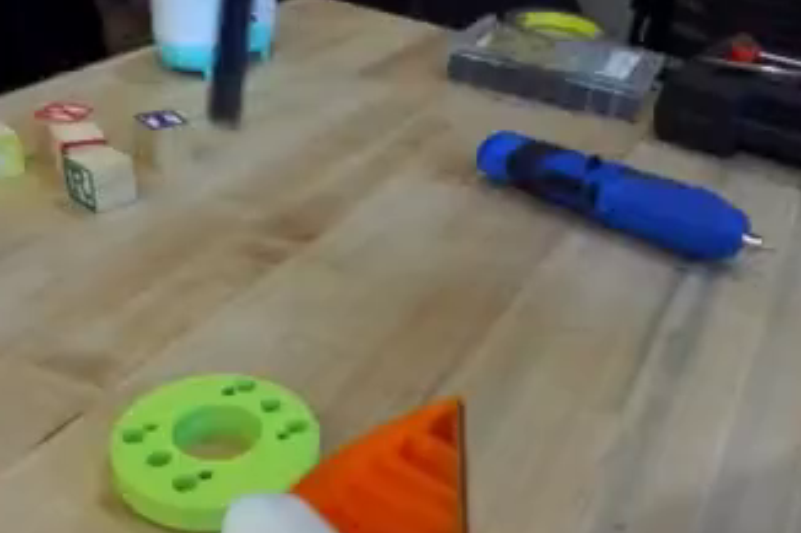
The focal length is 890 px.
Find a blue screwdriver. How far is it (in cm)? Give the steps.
Location: (613, 192)
Endpoints: (607, 229), (626, 165)
Apparent span = sqrt((626 - 607)**2 + (229 - 165)**2) = 67 px
Real span ~ 4.6 cm
Distance from the camera = focal length * real span / apparent span = 890 * 4.6 / 67 = 61.1 cm
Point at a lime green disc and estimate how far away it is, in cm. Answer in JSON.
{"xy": [207, 445], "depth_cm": 40.6}
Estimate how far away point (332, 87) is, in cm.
81.0
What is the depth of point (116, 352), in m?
0.460
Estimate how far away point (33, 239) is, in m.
0.538
